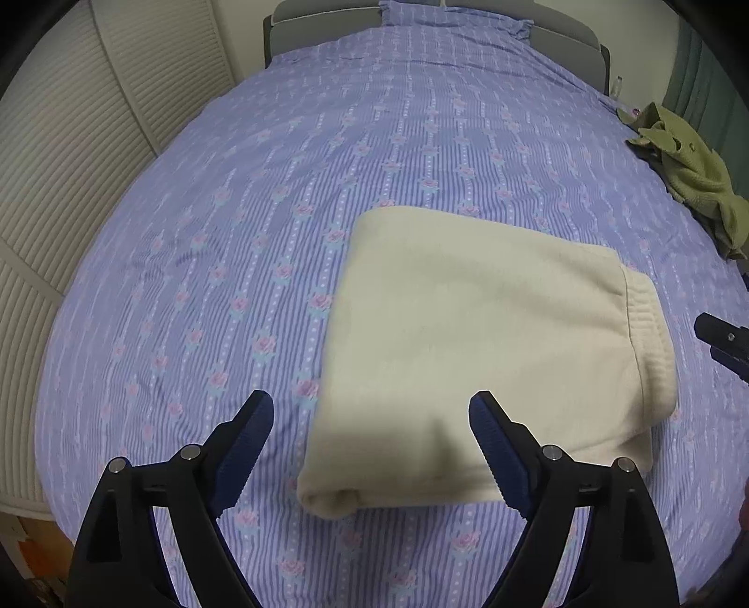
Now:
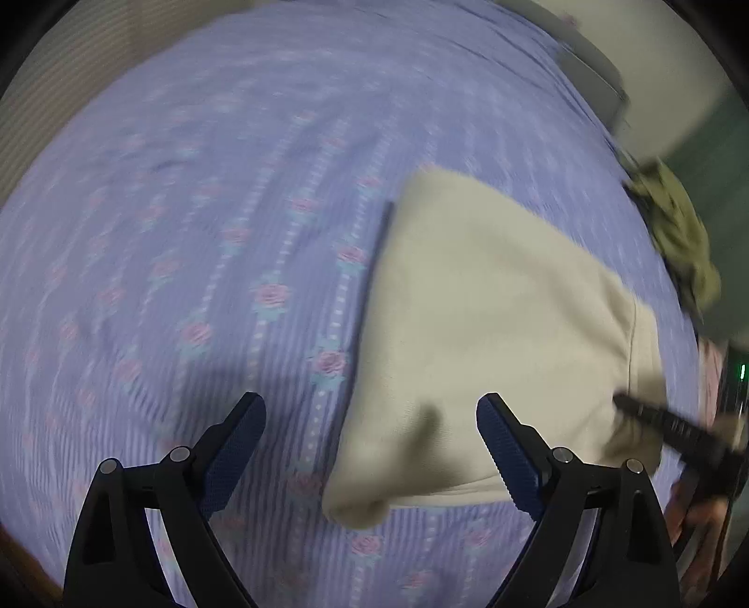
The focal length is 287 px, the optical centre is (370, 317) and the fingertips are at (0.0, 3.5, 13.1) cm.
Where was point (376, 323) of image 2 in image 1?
[330, 352]
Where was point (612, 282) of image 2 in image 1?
[591, 257]
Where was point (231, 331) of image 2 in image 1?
[239, 375]
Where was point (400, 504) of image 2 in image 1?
[376, 500]
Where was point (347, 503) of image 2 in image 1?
[316, 491]
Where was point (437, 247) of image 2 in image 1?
[374, 279]
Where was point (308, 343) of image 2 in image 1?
[289, 375]
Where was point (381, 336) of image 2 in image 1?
[330, 360]
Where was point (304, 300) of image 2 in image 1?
[286, 345]
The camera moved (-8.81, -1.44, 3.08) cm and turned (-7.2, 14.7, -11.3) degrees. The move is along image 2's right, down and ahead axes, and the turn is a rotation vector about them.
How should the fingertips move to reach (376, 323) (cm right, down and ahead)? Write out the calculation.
Same point in image 1: (330, 352)
Lens distortion: small
Without the rotation = (330, 352) rotated by (7.2, -14.7, 11.3) degrees = (248, 300)
Parallax in x = 248 − 376 = -128 px
Pixels from centre = 248 − 370 = -122 px
Depth = (focal length × move right − pixels from centre × move ahead) / parallax = (287 × (-8.81) − (-122) × 3.08) / (-128) = (-2528.47 − (-375.76)) / (-128) = -2152.71 / (-128) = 16.8 cm
Right of the camera = (x − centre x) × depth / focal length = (376 − 370) × 16.8 / 287 = 0.4 cm
Down from the camera = (y − centre y) × depth / focal length = (323 − 317) × 16.8 / 287 = 0.4 cm
From the fingertips = (right, down, depth) − fingertips = (0.4, 0.4, 16.8) − (0.0, 3.5, 13.1) = (0.4, -3.1, 3.7) cm
Is that point where the fingertips would close? no
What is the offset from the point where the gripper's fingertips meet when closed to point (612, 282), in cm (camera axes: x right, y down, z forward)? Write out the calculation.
Same point in image 1: (591, 257)
Lens distortion: too large to triangulate
Depth ≈ 19.7 cm
Right of the camera ≈ 22.8 cm
Down from the camera ≈ -3.2 cm
From the fingertips = (right, down, depth) − fingertips = (22.8, -3.2, 19.7) − (0.0, 3.5, 13.1) = (22.8, -6.7, 6.6) cm
Is that point where the fingertips would close? no
